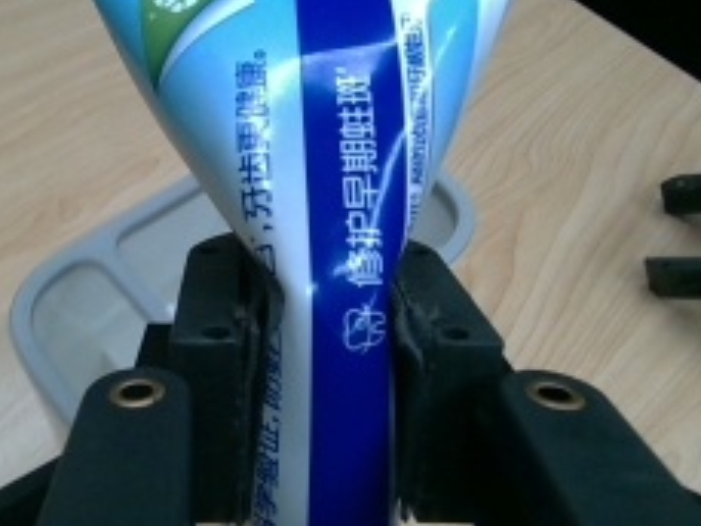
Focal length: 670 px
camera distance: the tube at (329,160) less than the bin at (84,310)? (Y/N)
Y

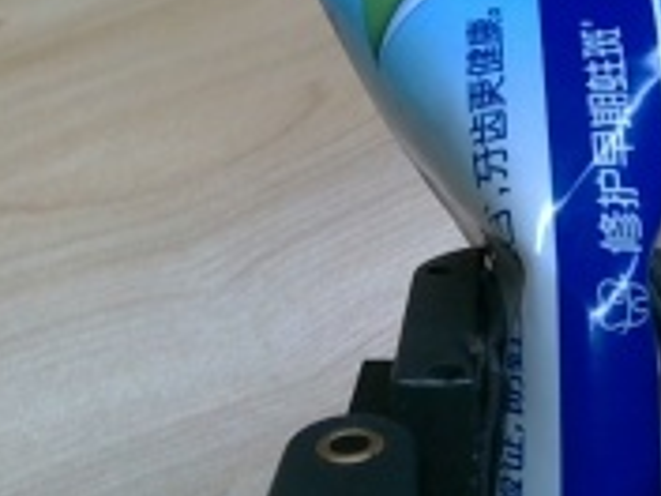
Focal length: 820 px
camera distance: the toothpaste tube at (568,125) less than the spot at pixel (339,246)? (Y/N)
Y

